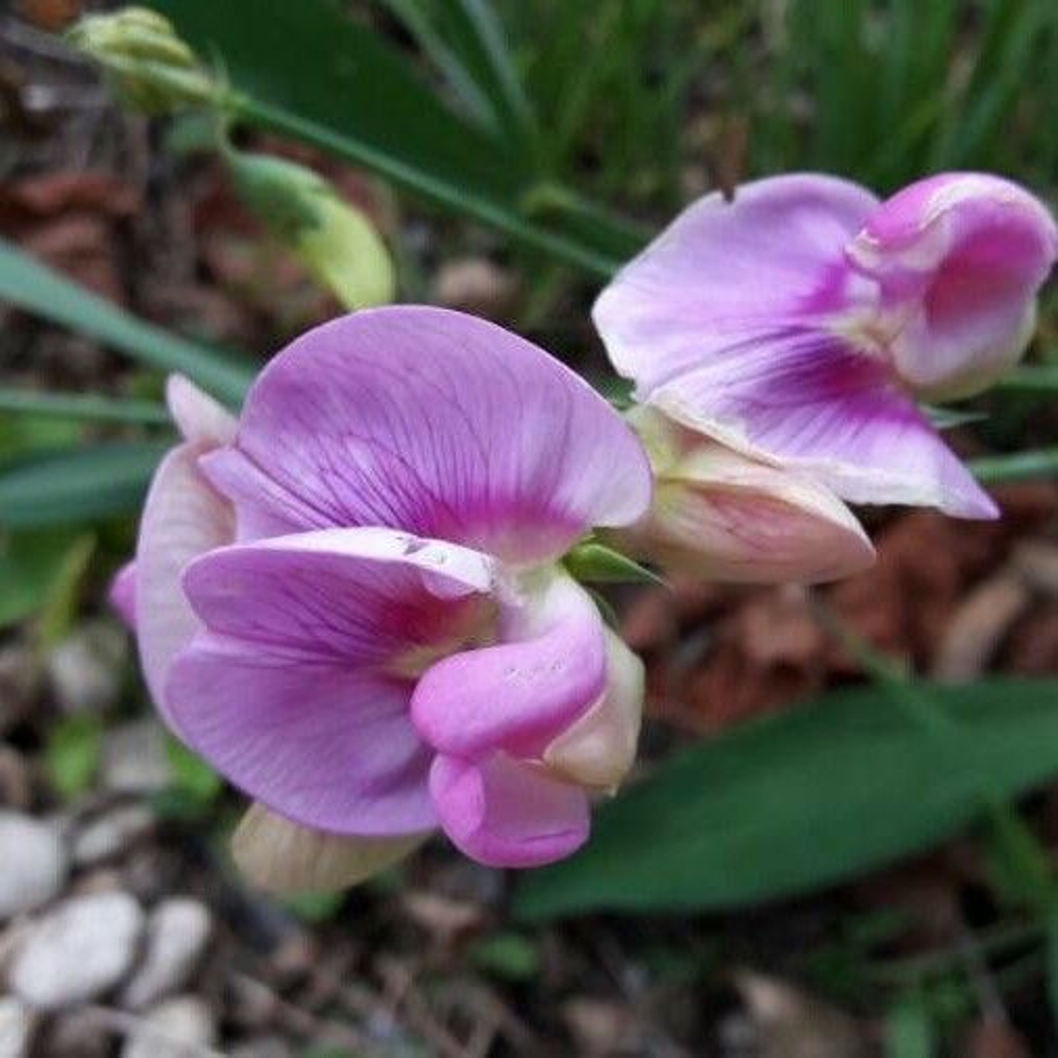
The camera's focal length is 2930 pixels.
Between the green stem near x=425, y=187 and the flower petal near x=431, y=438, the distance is 45 millimetres.
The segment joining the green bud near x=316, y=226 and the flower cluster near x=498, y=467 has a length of 40 millimetres.
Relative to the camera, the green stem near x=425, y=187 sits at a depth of 203 millimetres.
